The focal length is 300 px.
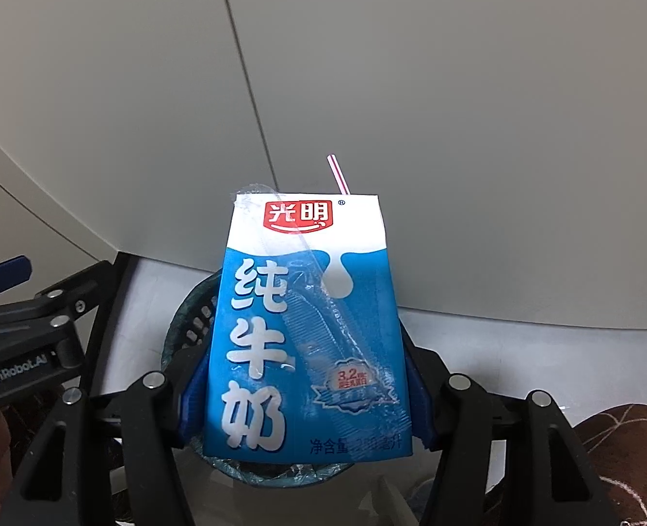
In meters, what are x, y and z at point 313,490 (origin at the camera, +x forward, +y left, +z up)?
(0.514, 0.016, -0.498)

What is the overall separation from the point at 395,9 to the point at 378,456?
17.1 cm

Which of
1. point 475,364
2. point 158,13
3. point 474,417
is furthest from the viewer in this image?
point 475,364

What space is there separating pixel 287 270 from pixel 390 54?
0.389 feet

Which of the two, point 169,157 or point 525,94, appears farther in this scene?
point 169,157

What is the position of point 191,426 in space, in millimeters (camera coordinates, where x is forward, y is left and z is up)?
(67, 35, -45)

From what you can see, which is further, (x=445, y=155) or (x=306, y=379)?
(x=445, y=155)

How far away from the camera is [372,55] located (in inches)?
4.91

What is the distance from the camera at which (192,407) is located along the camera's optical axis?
0.070 metres

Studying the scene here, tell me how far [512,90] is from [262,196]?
0.145 metres

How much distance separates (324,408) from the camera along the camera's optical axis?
0.256ft

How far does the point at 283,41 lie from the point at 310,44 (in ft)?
0.049

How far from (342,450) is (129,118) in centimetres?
26.4

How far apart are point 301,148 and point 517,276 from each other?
0.986 feet

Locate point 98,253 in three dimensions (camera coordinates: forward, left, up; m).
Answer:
(0.494, 0.468, 0.014)

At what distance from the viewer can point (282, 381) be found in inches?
3.23

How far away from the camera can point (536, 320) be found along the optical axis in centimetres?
46.9

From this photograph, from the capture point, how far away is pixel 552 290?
33.7 centimetres

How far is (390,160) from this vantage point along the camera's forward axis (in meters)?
0.197

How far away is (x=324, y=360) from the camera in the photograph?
87 millimetres

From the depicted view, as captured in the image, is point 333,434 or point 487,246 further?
point 487,246

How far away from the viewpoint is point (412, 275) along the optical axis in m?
0.380

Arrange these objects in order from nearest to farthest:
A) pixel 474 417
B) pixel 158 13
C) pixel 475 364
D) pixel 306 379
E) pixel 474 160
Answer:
pixel 474 417, pixel 306 379, pixel 158 13, pixel 474 160, pixel 475 364
